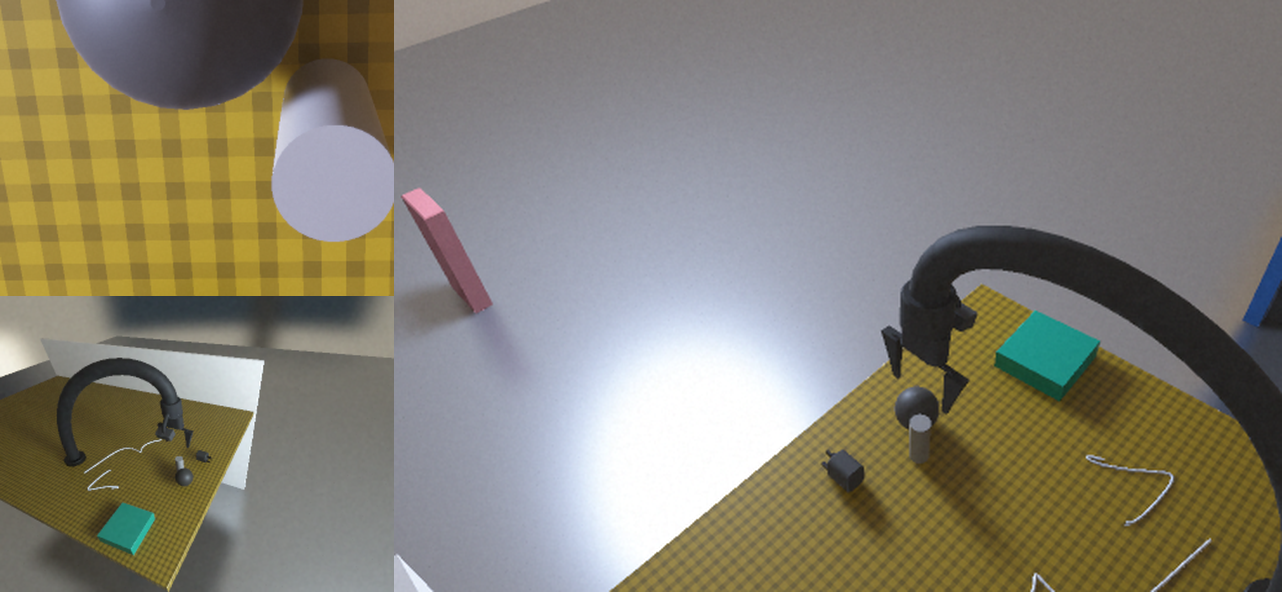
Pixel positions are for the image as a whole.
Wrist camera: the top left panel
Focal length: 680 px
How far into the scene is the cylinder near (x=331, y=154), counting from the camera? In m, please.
0.166
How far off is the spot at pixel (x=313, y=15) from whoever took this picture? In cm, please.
23.4
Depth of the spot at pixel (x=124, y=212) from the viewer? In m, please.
0.270
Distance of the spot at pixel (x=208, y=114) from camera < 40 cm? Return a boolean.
True
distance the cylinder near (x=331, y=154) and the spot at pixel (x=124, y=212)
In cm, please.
12.3
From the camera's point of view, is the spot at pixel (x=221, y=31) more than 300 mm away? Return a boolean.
False
